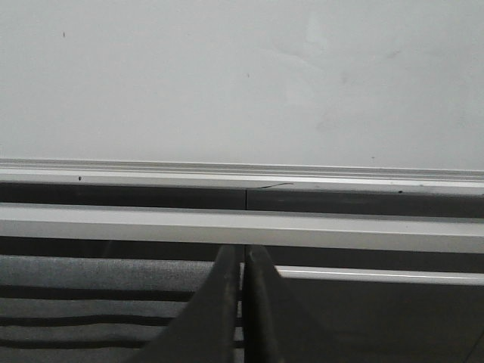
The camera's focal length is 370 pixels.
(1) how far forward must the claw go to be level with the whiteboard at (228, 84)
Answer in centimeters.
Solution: about 11.5 centimeters
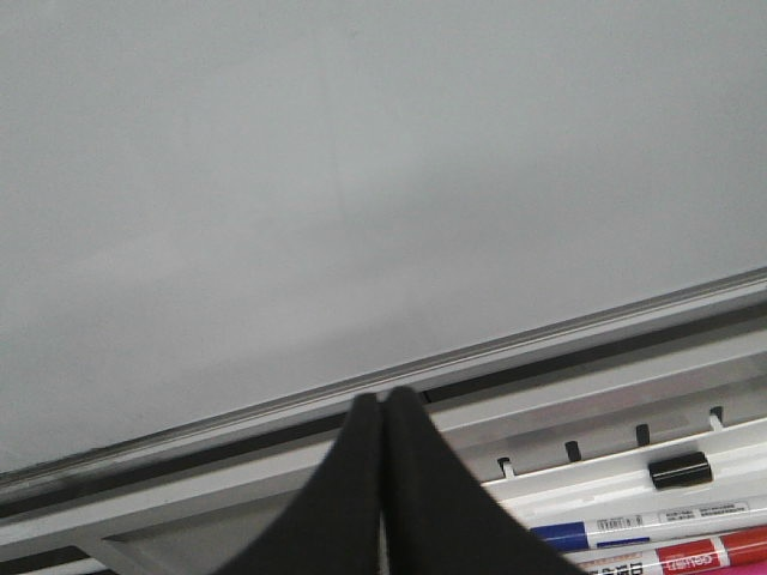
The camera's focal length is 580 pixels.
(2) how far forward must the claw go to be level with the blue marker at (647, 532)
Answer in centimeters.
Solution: about 14.4 centimeters
